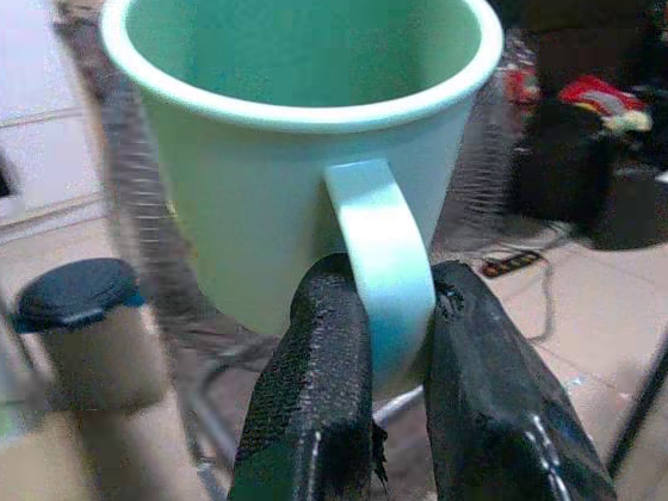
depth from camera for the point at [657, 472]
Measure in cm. Around 88.5 centimeters.
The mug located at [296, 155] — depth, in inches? Around 3.2 inches.
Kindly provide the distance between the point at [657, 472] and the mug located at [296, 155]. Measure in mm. Around 1100 millimeters.
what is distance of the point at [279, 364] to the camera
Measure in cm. Around 6.8 centimeters.
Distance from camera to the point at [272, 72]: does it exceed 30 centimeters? No.
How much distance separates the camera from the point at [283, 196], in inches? Around 3.5 inches.
